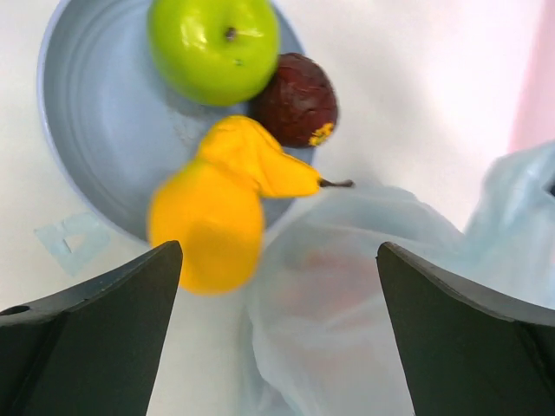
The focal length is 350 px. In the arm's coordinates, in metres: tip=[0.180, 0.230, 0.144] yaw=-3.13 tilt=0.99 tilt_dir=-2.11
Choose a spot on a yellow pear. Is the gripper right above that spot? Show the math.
Yellow pear: at (206, 208)
Where the gripper would land: (219, 229)
Gap right in the image ≈ -0.006 m
Gap up in the image ≈ 0.011 m
Image right, in the arm's axes = (cos(yaw), sin(yaw)) = (cos(-3.13), sin(-3.13)) = (-1.000, -0.012)
Image up, in the arm's axes = (-sin(yaw), cos(yaw)) = (0.012, -1.000)
Move = gap right × image right + gap up × image up = -0.006 × (-1.000, -0.012) + 0.011 × (0.012, -1.000) = (0.006, -0.011) m
New position = tip + move = (0.180, 0.230) + (0.006, -0.011) = (0.186, 0.219) m
Distance to move = √(0.006² + (-0.011)²) = 0.013 m
Lined up (within 0.02 m)? 0.013 < 0.02, so yes
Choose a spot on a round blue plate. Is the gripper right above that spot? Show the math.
Round blue plate: at (120, 130)
Where the gripper would land: (219, 229)
Gap right in the image ≈ -0.030 m
Gap up in the image ≈ 0.057 m
Image right, in the arm's axes = (cos(yaw), sin(yaw)) = (cos(-3.13), sin(-3.13)) = (-1.000, -0.012)
Image up, in the arm's axes = (-sin(yaw), cos(yaw)) = (0.012, -1.000)
Move = gap right × image right + gap up × image up = -0.030 × (-1.000, -0.012) + 0.057 × (0.012, -1.000) = (0.031, -0.057) m
New position = tip + move = (0.180, 0.230) + (0.031, -0.057) = (0.211, 0.173) m
Distance to move = √(0.031² + (-0.057)²) = 0.065 m
Lined up (within 0.02 m)? 0.065 ≥ 0.02, so no
